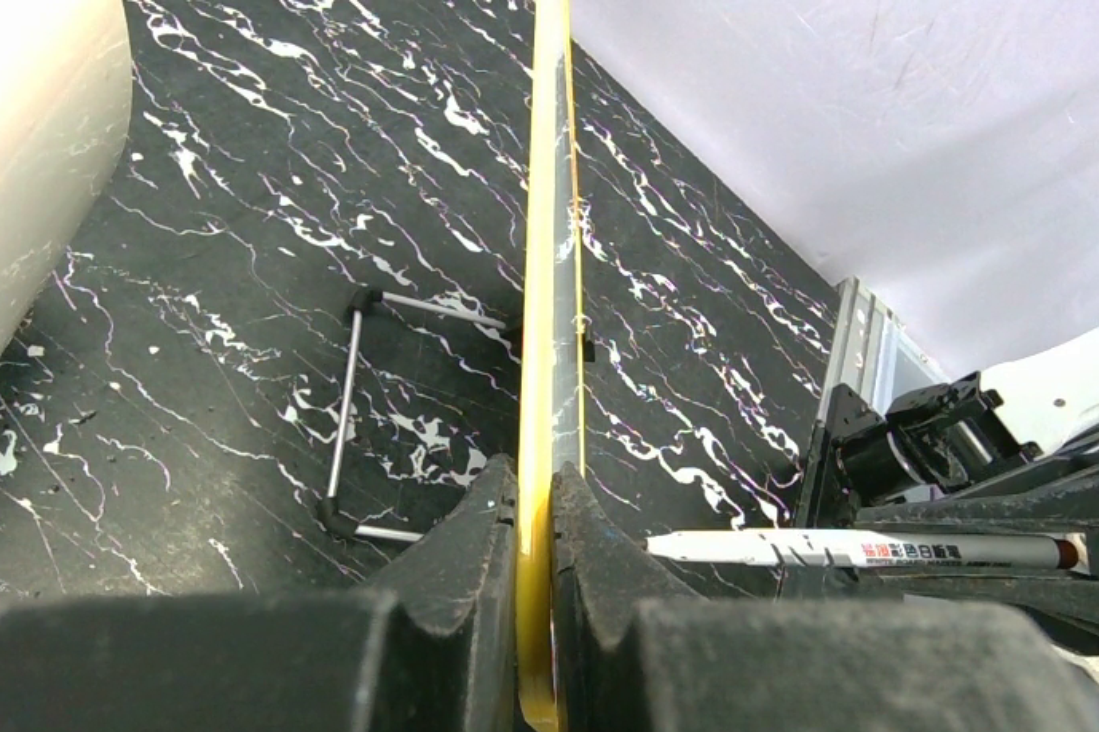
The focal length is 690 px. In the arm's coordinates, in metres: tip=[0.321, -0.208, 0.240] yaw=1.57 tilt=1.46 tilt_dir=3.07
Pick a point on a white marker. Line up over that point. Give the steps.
White marker: at (854, 549)
Spot straight below the gripper: (270, 655)
Gap right in the picture: about 0.101 m
Gap up in the picture: about -0.001 m
Picture right, in the arm's axes = (cos(yaw), sin(yaw)) = (cos(1.57), sin(1.57)) = (0.001, 1.000)
Picture up, in the arm's axes = (-sin(yaw), cos(yaw)) = (-1.000, 0.001)
Move = gap right * picture right + gap up * picture up = 0.101 * (0.001, 1.000) + (-0.001) * (-1.000, 0.001) = (0.001, 0.101) m
Target = tip + move = (0.321, -0.208) + (0.001, 0.101) = (0.322, -0.107) m
Length of the move = sqrt(0.001^2 + 0.101^2) = 0.101 m
Already lined up (within 0.02 m)? 0.101 >= 0.02, so no
